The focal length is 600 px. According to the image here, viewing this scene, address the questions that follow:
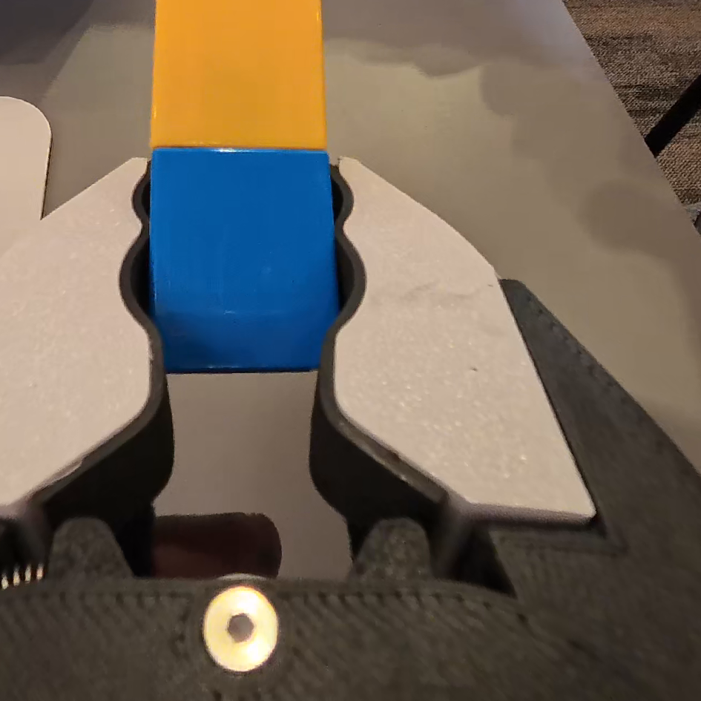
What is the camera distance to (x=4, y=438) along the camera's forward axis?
66 mm

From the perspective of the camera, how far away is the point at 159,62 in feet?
0.31

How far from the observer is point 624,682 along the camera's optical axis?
0.06 m

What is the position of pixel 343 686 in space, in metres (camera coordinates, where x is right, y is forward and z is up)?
(-0.001, 0.053, -0.025)

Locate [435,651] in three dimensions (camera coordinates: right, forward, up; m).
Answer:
(0.006, 0.056, -0.023)

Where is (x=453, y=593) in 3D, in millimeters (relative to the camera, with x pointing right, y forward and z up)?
(8, 60, -20)

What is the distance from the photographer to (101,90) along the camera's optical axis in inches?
10.56

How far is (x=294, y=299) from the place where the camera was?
0.327 ft

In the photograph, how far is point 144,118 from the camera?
0.27 meters

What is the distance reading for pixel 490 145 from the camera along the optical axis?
0.30 metres

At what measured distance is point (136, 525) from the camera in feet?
0.67

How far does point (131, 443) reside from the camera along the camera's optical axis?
7.0 cm
